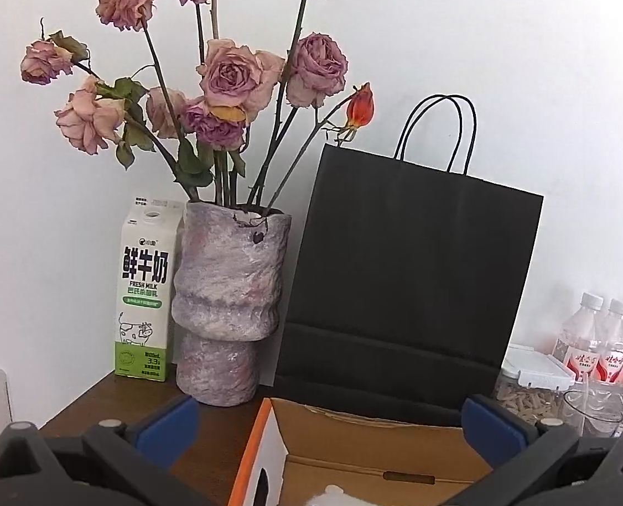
Guess how far the point at (219, 47) is from the lens.
About 324 mm
Can you tell how far the point at (168, 348) is from the camera?
About 500 mm
Say which is more distant from the camera: the point at (140, 224) or the point at (53, 165).
The point at (53, 165)
Is the point at (424, 309) set back farther from the camera than the point at (184, 199)? Answer yes or no.
No
Quick one: depth of the point at (605, 308)?
About 501 mm
What is the true 3D distance from the point at (168, 348) to the point at (184, 199)?
About 203 mm
